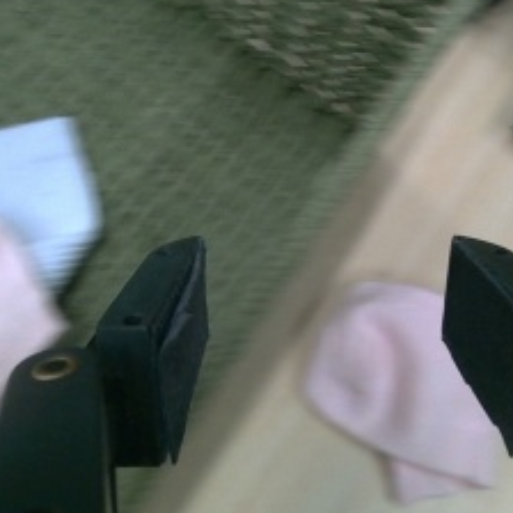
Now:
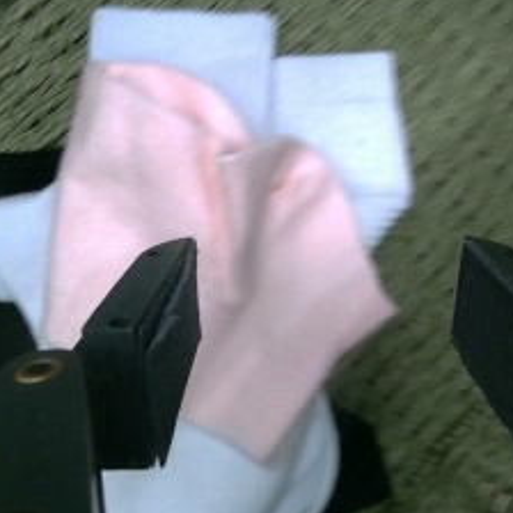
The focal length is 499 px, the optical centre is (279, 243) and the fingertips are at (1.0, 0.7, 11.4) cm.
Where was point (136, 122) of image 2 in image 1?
out of view
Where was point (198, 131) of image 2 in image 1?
out of view
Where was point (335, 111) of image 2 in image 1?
[21, 172]
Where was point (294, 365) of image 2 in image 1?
out of view
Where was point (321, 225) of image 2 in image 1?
out of view
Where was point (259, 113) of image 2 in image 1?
out of view
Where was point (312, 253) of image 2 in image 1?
out of view
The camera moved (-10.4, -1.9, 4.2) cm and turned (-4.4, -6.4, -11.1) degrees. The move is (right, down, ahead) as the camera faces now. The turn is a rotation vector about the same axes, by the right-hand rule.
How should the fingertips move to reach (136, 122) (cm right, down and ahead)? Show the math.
In image 1: out of view, so can't triangulate
Depth by eye ≈ 14.4 cm
Right of the camera = (x - centre x) × depth / focal length = (136 - 279) × 14.4 / 499 = -4.1 cm
Down from the camera = (y - centre y) × depth / focal length = (122 - 243) × 14.4 / 499 = -3.5 cm
From the fingertips = (right, down, depth) - fingertips = (-4.1, -3.5, 14.4) - (1.0, 0.7, 11.4) = (-5.1, -4.2, 3.0) cm
Would closing now pinch that exact spot? no
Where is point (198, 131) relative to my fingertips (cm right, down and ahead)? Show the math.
In image 1: out of view, so can't triangulate
Depth by eye ≈ 14.4 cm
Right of the camera = (x - centre x) × depth / focal length = (198 - 279) × 14.4 / 499 = -2.3 cm
Down from the camera = (y - centre y) × depth / focal length = (131 - 243) × 14.4 / 499 = -3.2 cm
From the fingertips = (right, down, depth) - fingertips = (-2.3, -3.2, 14.4) - (1.0, 0.7, 11.4) = (-3.3, -3.9, 3.0) cm
Would closing now pinch that exact spot? no
